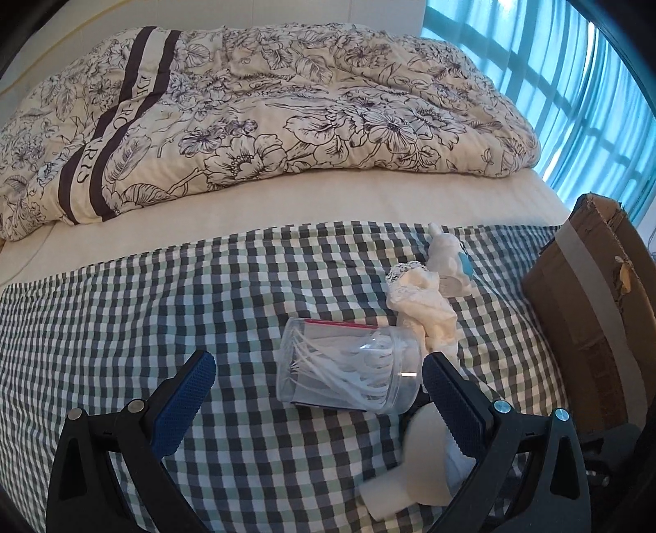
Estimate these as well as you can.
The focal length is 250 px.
What is the distance between the camera and the spot at pixel (518, 390), in centimetres? Leave out the unit.
17.0
How much more depth does the spot at pixel (377, 306) have than the spot at pixel (357, 424), in centimetres? Leave out the unit.
5.8
How far back from the lens is the spot at pixel (471, 328), in centimetres? Leave out the unit.
20.9
Let me know how far beyond the spot at pixel (329, 475) the spot at pixel (154, 343) sits along the viewing direction. Measure in centimetres. Leave out the unit.
5.0
How far is the spot at pixel (471, 328) located from the spot at pixel (329, 475), in centimetres? Leave out the unit.
18.1
What's the depth of the spot at pixel (231, 260) in this frame, in centimetres? Leave out the unit.
23.9
